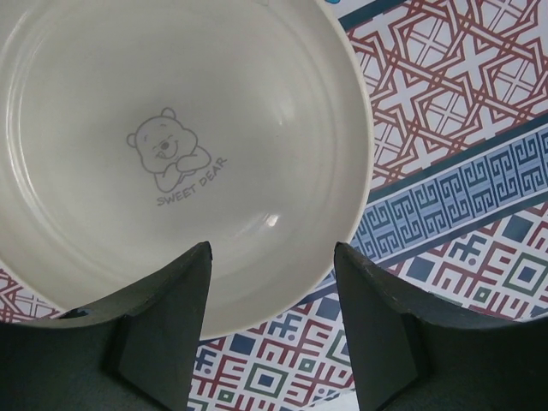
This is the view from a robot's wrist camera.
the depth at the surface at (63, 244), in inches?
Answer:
7.3 inches.
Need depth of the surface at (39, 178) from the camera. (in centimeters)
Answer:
17.6 centimeters.
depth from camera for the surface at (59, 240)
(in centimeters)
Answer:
18.4 centimeters.
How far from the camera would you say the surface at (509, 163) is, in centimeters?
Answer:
18.9 centimeters.
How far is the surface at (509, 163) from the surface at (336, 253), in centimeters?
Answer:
12.1 centimeters.
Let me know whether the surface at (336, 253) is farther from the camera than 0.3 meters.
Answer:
Nope.
